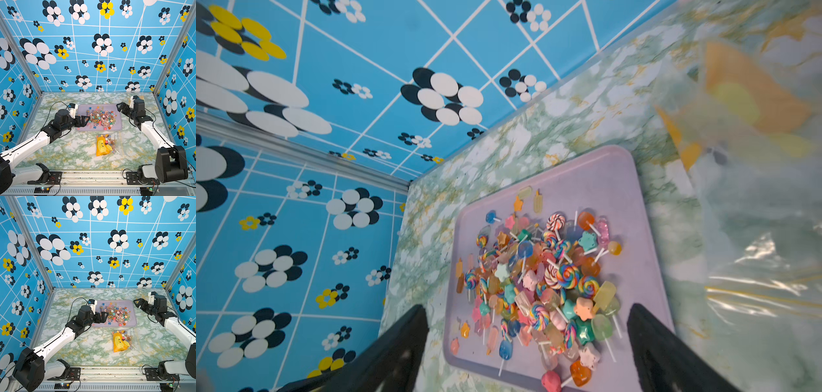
> Identify whether the tray seen at (603, 179) is left or right of the gripper in the image.
Right.
> The candies seen at (552, 281) sits on which side of the fingers, left or right?
Right.
> Teleop check — nudging the hand 0.28 m forward, would it still be short of the tray seen at (603, 179)? (yes/no)
No.
> How far is it, along the gripper's heading, from the fingertips to the candies seen at (552, 281)?
About 0.127 m.
